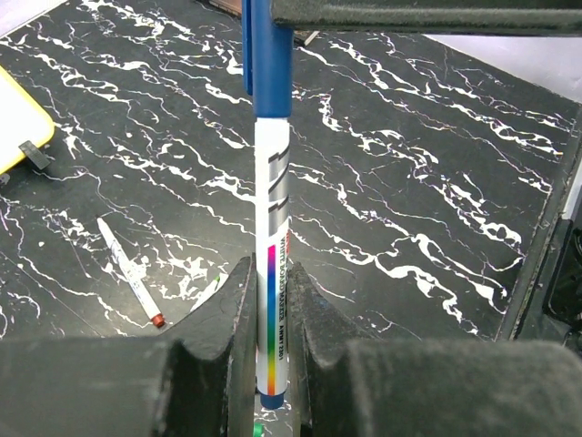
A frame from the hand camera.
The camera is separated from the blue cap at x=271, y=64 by 0.104 metres.
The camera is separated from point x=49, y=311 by 0.342 metres.
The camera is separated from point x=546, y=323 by 0.384 metres.
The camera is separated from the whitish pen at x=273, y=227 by 0.119 metres.
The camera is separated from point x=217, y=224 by 0.404 metres.
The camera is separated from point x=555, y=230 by 0.439 metres.
